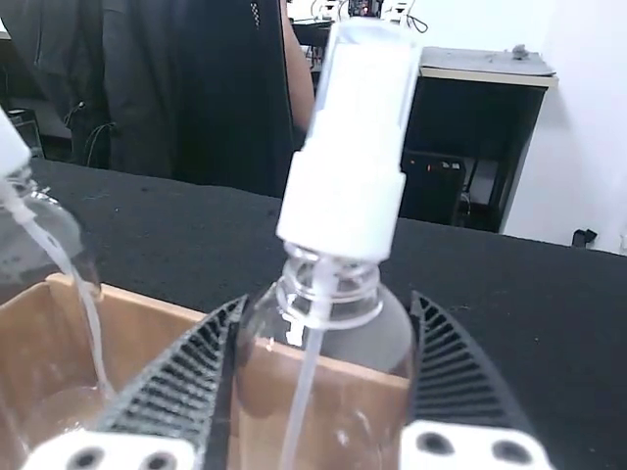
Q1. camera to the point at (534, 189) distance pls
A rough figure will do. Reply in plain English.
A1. The estimated depth of the point at (534, 189) from the camera is 1.5 m.

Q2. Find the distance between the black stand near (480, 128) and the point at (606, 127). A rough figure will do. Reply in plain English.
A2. From the black stand near (480, 128) to the point at (606, 127) it is 0.4 m.

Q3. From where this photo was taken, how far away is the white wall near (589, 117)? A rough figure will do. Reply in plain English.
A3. Seen from the camera, the white wall near (589, 117) lies at a depth of 1.4 m.

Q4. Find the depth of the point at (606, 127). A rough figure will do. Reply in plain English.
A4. Measured from the camera, the point at (606, 127) is 1.4 m away.

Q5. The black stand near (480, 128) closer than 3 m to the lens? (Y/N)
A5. Y

